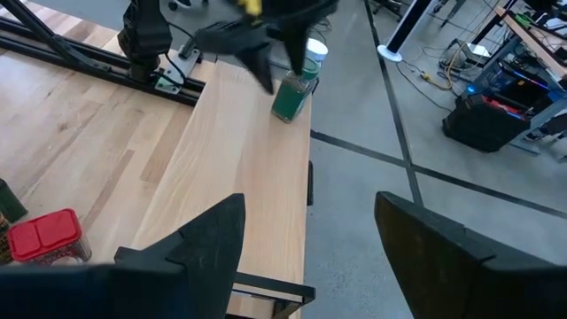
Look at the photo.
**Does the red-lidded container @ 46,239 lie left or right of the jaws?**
left

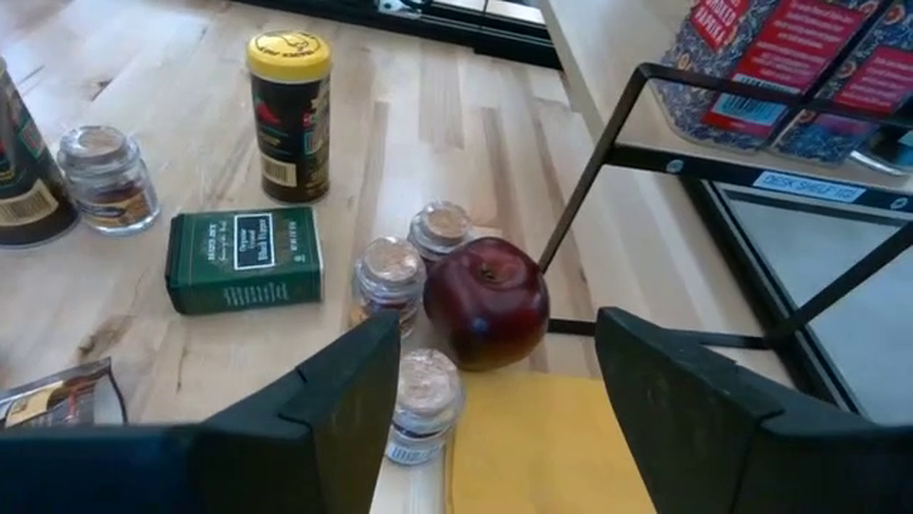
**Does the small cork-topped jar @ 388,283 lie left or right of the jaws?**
left

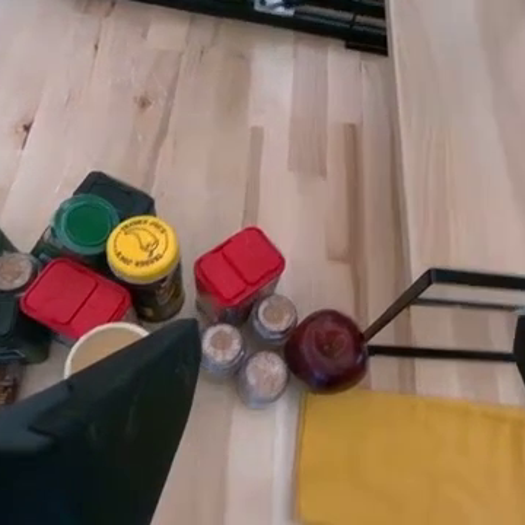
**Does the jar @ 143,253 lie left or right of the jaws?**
left

